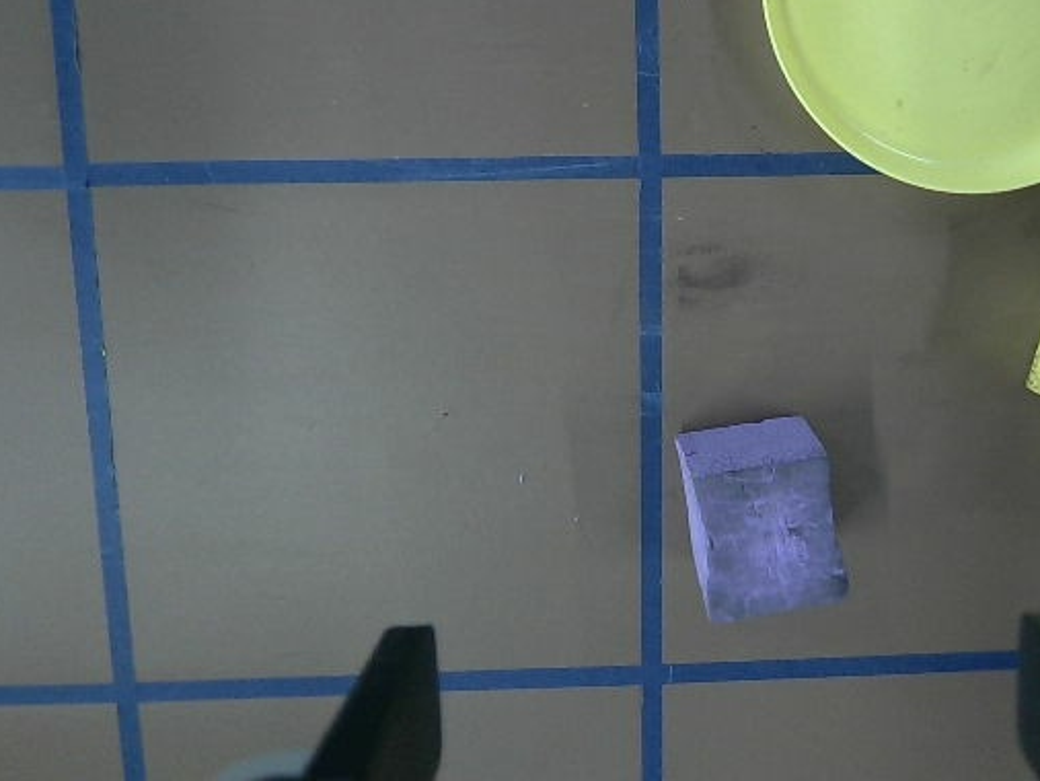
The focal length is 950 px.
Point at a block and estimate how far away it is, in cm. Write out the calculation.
Pixel: (765, 549)
Endpoints: (746, 425), (778, 611)
Size in the image = sqrt((778 - 746)**2 + (611 - 425)**2) = 189 px
Real size ~ 7.8 cm
Distance from the camera = focal length * real size / size in the image = 950 * 7.8 / 189 = 39.2 cm
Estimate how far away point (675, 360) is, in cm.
42.4
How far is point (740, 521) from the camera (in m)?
0.38
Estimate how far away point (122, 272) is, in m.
0.41
